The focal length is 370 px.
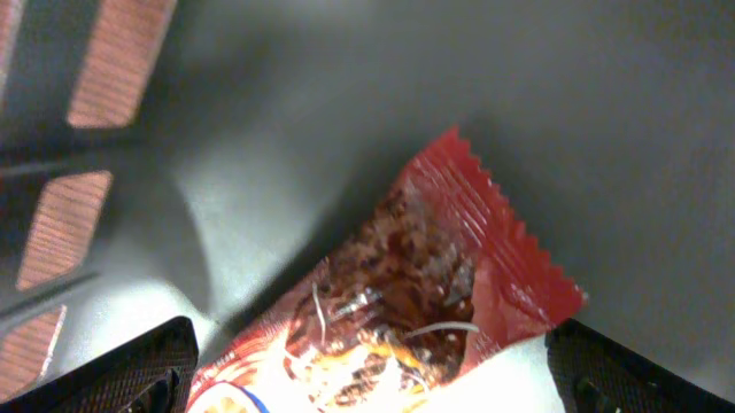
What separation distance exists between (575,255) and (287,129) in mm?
78

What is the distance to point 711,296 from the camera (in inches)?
3.63

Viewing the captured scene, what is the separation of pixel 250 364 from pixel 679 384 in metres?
0.087

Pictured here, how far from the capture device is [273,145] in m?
0.094

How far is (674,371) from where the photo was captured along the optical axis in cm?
9.8

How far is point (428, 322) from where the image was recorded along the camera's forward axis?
8.2 cm

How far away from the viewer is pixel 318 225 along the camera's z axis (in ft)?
0.323

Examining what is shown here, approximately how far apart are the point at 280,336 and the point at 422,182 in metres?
0.050

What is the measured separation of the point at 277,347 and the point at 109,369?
0.034 meters

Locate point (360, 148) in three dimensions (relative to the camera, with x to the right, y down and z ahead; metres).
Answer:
(-0.003, -0.014, 0.092)

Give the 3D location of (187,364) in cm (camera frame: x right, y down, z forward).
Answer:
(-4.6, 3.9, 9.2)

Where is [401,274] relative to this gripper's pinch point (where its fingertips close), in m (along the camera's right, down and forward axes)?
(0.008, -0.019, -0.012)

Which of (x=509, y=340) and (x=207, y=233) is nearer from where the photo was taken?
(x=509, y=340)

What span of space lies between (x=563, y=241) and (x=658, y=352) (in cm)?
4.1

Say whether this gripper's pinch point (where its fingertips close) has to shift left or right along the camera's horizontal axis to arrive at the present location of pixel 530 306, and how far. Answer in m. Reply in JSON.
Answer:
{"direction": "right", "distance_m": 0.036}

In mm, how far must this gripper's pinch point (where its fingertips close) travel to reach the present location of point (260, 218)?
42

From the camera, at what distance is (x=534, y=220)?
0.300 feet

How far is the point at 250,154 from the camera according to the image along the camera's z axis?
0.095 m

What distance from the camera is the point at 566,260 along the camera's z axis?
9.3 centimetres

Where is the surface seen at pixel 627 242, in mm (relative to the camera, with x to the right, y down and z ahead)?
(63, 9, 91)

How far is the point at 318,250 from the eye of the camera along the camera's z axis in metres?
0.100

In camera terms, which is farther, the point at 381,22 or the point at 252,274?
the point at 252,274

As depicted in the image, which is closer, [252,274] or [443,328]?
[443,328]
